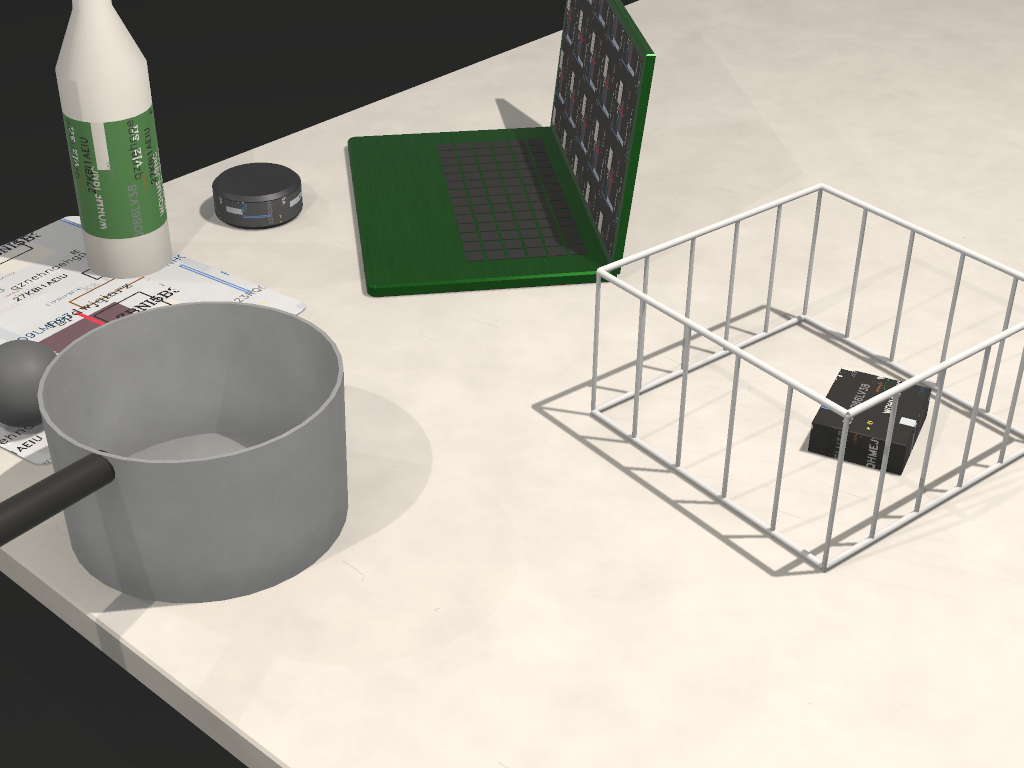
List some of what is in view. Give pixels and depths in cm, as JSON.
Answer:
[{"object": "ball", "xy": [22, 381], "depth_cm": 109.8}, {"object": "can", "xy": [257, 195], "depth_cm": 140.8}]

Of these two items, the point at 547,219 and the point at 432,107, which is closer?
the point at 547,219

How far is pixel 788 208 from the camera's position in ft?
4.827

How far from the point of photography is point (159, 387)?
109.7 centimetres

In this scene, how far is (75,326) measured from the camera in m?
1.268

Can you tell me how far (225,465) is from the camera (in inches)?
36.17

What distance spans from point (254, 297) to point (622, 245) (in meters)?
0.328

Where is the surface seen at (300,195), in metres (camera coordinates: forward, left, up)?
(1.443, 0.205, 0.183)

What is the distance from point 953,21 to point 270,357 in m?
1.220

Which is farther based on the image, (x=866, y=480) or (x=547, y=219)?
(x=547, y=219)

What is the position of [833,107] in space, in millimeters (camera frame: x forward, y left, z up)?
(1691, -365, 314)

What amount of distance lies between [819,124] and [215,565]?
0.960 m

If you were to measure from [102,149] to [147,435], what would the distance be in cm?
29.8

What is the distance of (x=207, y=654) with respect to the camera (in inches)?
36.75

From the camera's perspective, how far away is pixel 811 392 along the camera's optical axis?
954 mm

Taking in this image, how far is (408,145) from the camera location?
156.5 cm

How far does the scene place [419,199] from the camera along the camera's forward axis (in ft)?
4.777

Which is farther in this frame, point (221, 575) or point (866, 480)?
point (866, 480)
